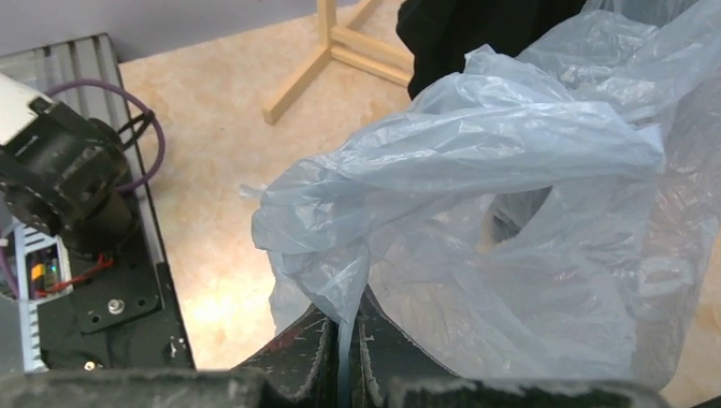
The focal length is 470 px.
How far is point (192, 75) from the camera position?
22.81 inches

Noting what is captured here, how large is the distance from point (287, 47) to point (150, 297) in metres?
0.361

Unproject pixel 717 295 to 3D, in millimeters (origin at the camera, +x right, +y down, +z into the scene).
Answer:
(343, 88, 439)

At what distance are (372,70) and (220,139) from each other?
203 millimetres

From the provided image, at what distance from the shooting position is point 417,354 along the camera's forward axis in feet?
0.277

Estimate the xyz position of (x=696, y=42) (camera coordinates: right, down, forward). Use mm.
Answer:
(120, -58, 167)

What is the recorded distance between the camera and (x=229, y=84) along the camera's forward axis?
0.573 metres

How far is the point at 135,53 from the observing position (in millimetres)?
653

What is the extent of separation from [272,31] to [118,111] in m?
0.222

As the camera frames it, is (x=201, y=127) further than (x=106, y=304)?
Yes

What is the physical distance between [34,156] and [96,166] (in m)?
0.039

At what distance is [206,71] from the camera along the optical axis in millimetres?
584

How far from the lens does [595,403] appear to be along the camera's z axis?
32mm

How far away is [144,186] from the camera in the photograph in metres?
0.485

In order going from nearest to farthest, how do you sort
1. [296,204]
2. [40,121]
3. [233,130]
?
[296,204] → [40,121] → [233,130]

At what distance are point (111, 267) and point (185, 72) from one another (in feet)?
0.891

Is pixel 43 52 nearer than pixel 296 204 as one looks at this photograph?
No

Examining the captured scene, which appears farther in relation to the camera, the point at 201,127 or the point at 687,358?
the point at 201,127

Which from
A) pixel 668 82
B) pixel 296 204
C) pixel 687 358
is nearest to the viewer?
pixel 296 204

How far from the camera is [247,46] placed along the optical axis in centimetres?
61.1

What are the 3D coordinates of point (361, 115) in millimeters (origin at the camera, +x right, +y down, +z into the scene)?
(1, -104, 552)

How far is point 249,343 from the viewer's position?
403 mm

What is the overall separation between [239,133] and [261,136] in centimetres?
2.6
